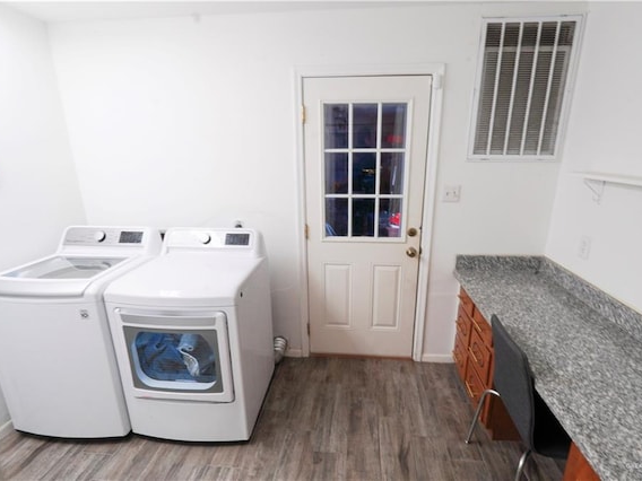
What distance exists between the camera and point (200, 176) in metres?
2.32

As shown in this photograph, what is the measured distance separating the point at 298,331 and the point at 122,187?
167cm

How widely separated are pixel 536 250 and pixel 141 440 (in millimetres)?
2724

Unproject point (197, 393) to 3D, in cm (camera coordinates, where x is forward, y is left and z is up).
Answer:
(171, 64, -79)

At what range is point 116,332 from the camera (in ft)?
5.49

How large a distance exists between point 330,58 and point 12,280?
6.90 feet

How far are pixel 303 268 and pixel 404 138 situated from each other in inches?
44.4

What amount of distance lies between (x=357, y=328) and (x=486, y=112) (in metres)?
1.71

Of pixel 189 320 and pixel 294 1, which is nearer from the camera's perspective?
pixel 189 320

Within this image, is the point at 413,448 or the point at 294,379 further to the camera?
the point at 294,379

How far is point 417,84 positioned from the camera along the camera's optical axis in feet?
6.56

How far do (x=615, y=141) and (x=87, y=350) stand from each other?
9.34 ft

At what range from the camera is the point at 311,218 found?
7.54 feet

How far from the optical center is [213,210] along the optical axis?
2372 mm

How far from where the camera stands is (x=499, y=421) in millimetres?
1723

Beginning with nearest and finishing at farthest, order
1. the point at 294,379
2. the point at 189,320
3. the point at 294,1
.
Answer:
the point at 189,320 < the point at 294,1 < the point at 294,379

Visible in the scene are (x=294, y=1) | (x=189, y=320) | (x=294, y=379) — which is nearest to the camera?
(x=189, y=320)

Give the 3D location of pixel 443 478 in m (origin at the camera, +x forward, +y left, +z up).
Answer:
(1.61, -0.61, -1.18)

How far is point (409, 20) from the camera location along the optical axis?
6.31ft

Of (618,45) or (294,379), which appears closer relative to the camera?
(618,45)

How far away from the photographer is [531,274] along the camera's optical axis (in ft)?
7.06

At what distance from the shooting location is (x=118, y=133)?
90.6 inches

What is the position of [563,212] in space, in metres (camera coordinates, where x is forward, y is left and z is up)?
(1.99, -1.50, 0.17)
